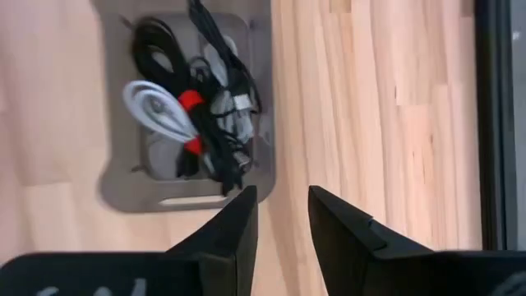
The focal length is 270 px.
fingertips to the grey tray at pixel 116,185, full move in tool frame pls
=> 164 mm left; 76 mm down; 149 mm forward
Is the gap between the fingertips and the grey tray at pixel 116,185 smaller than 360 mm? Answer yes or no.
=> yes
